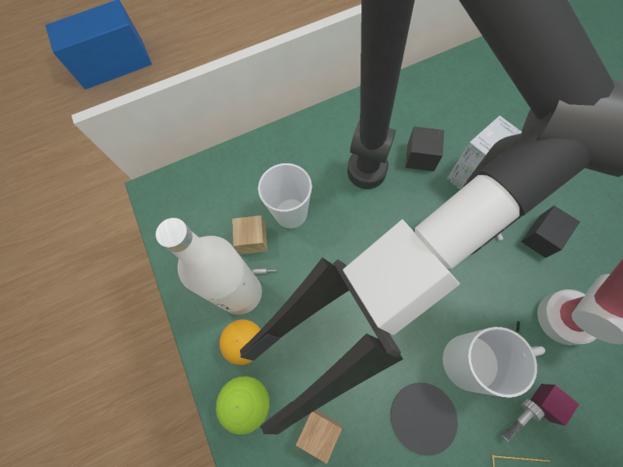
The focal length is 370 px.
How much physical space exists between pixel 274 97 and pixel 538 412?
0.736 metres

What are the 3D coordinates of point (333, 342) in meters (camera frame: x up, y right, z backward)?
(-0.179, 0.036, -0.604)

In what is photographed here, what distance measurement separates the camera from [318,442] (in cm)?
51.2

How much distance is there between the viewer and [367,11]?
297 millimetres

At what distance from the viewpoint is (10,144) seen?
1.517 meters

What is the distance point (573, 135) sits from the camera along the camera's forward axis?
0.231m

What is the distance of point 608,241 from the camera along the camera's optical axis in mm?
643

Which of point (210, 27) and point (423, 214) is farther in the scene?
point (210, 27)

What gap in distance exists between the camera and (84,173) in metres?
1.454

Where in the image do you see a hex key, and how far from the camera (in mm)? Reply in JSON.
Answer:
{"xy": [517, 458], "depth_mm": 535}

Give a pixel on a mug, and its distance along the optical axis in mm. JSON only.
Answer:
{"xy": [491, 362], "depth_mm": 580}

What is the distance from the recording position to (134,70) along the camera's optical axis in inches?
63.72

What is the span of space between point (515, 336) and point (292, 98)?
633 mm

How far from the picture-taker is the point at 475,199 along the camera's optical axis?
0.252 m

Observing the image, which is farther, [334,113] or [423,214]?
[334,113]

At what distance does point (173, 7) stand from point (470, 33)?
147.9cm

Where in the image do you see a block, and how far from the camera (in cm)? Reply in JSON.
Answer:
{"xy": [550, 232], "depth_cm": 60.3}

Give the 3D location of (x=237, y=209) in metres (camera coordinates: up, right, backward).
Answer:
(0.045, -0.139, -0.694)

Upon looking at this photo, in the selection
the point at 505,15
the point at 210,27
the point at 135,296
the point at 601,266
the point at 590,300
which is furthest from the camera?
the point at 210,27

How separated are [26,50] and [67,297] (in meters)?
1.234
